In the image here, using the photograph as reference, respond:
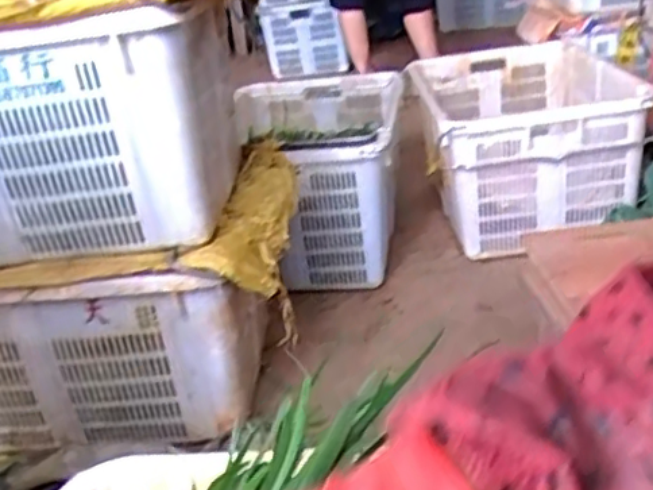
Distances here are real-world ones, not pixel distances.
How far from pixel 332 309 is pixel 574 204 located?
1.840 feet

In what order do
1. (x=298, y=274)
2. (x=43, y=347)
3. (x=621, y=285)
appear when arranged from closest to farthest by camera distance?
(x=621, y=285)
(x=43, y=347)
(x=298, y=274)

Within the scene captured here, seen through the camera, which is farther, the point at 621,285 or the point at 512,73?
the point at 512,73

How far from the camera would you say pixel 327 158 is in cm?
150.8

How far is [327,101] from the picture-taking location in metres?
2.04

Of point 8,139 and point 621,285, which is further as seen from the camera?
point 8,139

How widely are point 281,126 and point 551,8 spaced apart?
0.97m

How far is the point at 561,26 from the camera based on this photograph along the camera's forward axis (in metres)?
2.19

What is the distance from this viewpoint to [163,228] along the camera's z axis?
1.11 metres

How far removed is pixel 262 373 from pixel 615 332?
1.13 metres

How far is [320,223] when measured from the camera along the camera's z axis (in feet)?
5.14

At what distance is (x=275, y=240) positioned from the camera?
3.959 ft

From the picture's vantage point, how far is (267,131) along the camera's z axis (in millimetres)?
2051

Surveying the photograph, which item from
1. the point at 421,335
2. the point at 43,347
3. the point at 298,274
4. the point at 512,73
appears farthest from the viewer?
the point at 512,73

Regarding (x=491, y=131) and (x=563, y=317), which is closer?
(x=563, y=317)

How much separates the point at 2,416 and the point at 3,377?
0.09 meters

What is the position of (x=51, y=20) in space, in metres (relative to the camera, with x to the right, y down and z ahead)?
(-0.339, -0.277, 0.939)

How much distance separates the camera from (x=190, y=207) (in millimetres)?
1100

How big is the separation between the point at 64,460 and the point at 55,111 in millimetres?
490

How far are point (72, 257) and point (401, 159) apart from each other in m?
1.13

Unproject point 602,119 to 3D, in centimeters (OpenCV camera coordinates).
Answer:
(55.9, -25.4, 155.1)

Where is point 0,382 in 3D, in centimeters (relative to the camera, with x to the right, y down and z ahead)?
(-50.9, 21.5, 117.7)

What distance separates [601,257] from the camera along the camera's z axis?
105.8 cm
